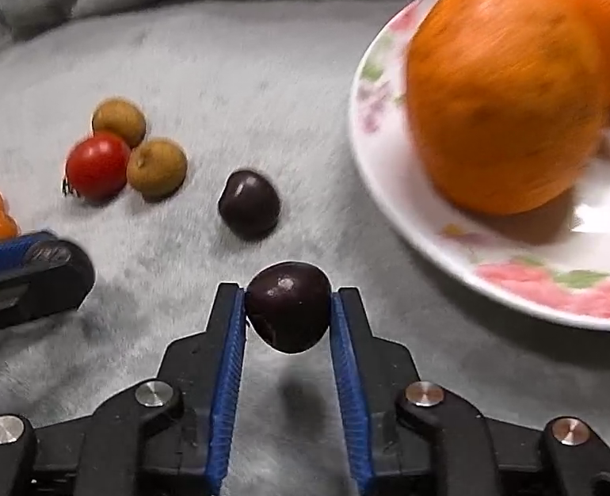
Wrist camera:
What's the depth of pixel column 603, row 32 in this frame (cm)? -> approx. 13.1 centimeters
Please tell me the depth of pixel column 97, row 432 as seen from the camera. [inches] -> approx. 2.8 inches
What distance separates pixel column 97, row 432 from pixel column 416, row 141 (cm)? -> approx. 11.2 centimeters
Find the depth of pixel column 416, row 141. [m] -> approx. 0.138 meters
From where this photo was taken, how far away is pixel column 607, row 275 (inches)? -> approx. 4.8 inches
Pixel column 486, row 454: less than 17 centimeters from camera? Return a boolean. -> true
